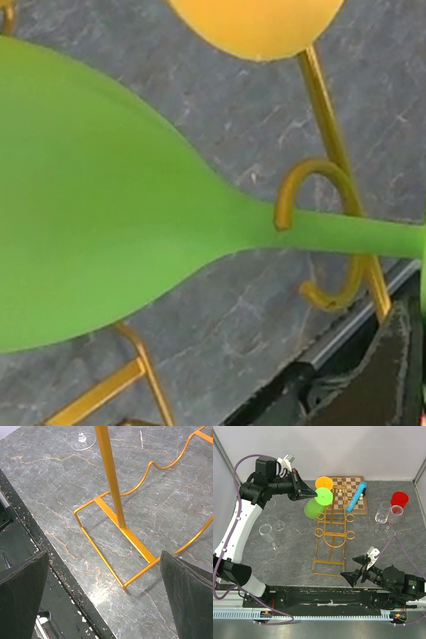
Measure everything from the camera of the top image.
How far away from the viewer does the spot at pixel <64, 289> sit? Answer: 7.5 inches
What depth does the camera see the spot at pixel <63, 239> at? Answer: 7.3 inches
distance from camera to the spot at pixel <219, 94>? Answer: 23.9 inches
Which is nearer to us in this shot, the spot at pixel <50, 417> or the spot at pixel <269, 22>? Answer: the spot at pixel <269, 22>
